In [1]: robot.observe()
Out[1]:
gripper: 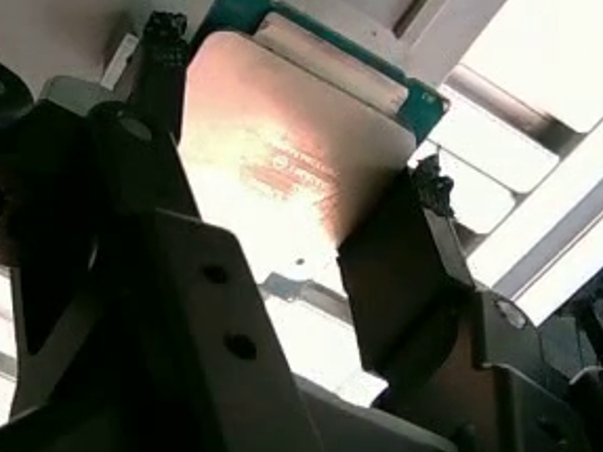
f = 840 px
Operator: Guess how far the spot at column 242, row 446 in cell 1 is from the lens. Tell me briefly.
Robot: Depth: 2.7 inches.
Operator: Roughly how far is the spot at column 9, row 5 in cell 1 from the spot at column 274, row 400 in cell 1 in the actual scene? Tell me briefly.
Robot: Looks like 6.0 inches.
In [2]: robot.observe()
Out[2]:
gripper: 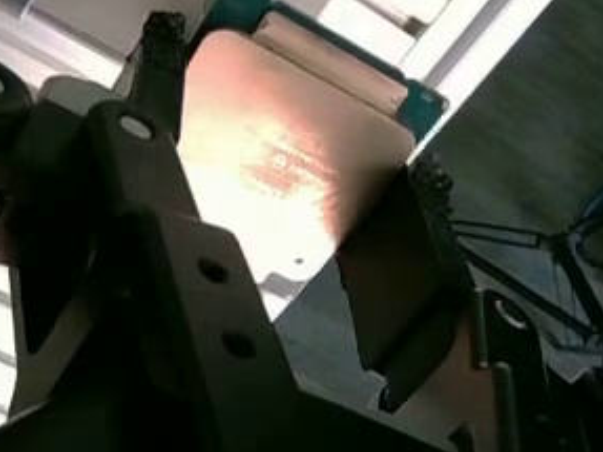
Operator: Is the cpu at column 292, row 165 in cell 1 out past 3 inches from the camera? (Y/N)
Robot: Y.
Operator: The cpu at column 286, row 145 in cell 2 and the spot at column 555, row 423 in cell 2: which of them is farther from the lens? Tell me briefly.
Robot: The cpu at column 286, row 145 in cell 2 is further.
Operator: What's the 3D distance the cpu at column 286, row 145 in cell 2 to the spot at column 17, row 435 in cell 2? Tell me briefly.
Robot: Close to 3.4 inches.
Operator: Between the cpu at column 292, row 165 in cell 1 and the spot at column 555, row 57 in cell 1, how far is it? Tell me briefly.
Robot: About 4.1 inches, straight-line.
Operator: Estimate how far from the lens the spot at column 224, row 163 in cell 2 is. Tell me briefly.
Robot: The camera is 5.7 inches from the spot at column 224, row 163 in cell 2.
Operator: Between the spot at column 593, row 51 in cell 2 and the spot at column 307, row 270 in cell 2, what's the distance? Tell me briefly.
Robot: Straight line: 50.0 inches.
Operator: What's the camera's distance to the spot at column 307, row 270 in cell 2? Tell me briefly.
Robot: Maybe 6.3 inches.
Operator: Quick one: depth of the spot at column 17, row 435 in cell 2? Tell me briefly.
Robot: I'd estimate 2.7 inches.
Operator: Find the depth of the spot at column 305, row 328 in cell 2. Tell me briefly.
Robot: About 64.1 inches from the camera.
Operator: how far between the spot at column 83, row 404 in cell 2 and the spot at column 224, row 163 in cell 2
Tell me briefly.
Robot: Looks like 3.0 inches.
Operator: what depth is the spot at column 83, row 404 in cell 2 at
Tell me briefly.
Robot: It's roughly 2.9 inches from the lens.
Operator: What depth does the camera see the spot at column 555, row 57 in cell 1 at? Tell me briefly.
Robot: About 8.6 inches from the camera.
